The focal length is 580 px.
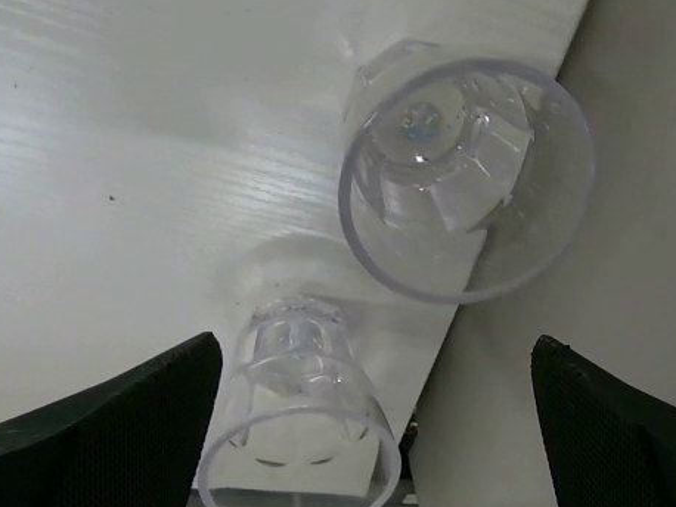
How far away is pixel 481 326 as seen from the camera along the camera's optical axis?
0.252 metres

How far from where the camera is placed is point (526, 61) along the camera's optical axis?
192mm

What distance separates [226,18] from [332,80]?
3.7 cm

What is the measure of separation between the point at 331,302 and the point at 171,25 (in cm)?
11.4

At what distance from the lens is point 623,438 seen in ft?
0.277

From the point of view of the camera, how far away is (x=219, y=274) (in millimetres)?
224

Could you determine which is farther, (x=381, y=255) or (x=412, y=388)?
(x=412, y=388)

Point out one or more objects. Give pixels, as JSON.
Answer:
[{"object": "clear cup", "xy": [465, 182]}]

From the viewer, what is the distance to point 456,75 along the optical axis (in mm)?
191

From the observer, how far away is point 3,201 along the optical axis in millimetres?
203

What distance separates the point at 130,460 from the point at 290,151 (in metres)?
0.123

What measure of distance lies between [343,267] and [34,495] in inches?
6.18

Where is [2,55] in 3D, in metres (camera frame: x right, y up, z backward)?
(-0.098, 0.058, -0.181)

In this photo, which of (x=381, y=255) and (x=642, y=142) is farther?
(x=381, y=255)

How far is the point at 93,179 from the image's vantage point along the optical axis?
201 millimetres

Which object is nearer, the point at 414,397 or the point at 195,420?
the point at 195,420

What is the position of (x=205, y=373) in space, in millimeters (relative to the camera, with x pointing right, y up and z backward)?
(-32, -29, -143)

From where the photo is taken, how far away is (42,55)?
0.595 ft
